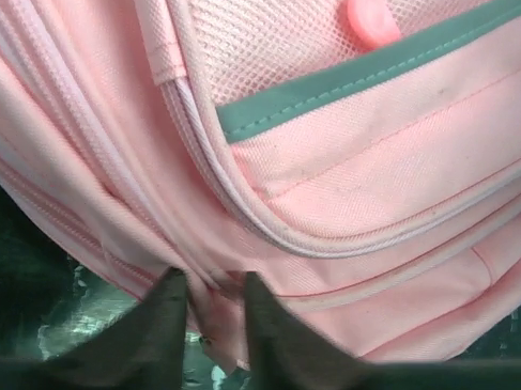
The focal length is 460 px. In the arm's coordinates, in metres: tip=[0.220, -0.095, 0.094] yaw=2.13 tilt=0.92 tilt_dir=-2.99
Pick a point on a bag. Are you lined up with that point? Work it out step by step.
Bag: at (313, 125)
Where the gripper would land, going straight down: (214, 280)
Offset right in the image ≈ 0.018 m
Offset up in the image ≈ 0.047 m
Image right, in the arm's axes = (cos(yaw), sin(yaw)) = (cos(2.13), sin(2.13)) = (-0.531, 0.848)
Image up, in the arm's axes = (-sin(yaw), cos(yaw)) = (-0.848, -0.531)
Move = offset right * image right + offset up * image up = 0.018 * (-0.531, 0.848) + 0.047 * (-0.848, -0.531) = (-0.049, -0.010) m
New position = tip + move = (0.220, -0.095) + (-0.049, -0.010) = (0.171, -0.105) m
Distance to move = sqrt((-0.049)^2 + (-0.010)^2) = 0.050 m
Lined up (within 0.02 m)? 0.050 >= 0.02, so no
